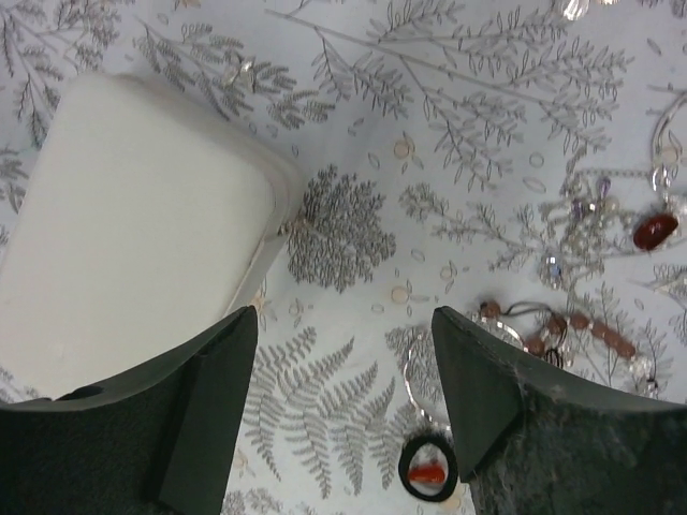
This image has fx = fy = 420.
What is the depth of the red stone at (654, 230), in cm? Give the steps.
Physical size ~ 1.1 cm
Edges: (645, 221), (664, 239)
Size in the image = sqrt((664 - 645)**2 + (239 - 221)**2) = 26 px
Distance = focal length * physical size / size in the image = 420 * 1.1 / 26 = 17.8 cm
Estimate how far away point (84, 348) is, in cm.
19.4
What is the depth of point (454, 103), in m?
0.19
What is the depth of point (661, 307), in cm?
19.5
